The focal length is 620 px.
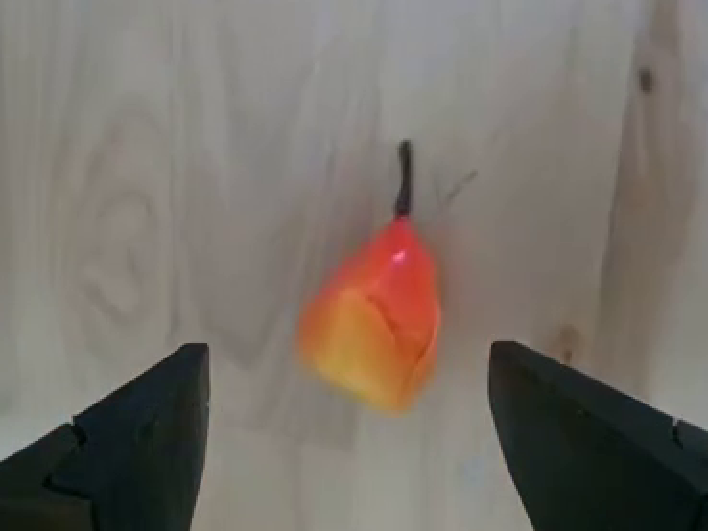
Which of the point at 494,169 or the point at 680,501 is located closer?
the point at 680,501

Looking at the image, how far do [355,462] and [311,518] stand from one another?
0.062ft

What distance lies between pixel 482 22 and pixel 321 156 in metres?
0.040

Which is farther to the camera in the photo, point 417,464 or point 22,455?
point 417,464

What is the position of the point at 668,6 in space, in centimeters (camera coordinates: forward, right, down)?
(11.2, 5.4, -4.5)

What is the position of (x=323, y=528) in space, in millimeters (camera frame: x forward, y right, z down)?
(145, -7, 61)

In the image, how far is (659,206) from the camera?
11.8cm

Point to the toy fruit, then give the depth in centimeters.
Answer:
[375,311], 11.0 centimeters

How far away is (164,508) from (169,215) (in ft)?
0.247

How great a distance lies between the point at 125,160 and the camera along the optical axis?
0.452ft

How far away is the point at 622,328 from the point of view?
0.406ft

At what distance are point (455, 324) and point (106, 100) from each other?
9.2 cm

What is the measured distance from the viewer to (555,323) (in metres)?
0.126

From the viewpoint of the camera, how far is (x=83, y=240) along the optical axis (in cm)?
14.4

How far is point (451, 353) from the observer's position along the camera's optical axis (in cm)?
13.1

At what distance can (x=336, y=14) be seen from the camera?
0.401ft

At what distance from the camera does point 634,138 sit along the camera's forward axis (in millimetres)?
117

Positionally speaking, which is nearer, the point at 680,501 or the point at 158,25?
the point at 680,501
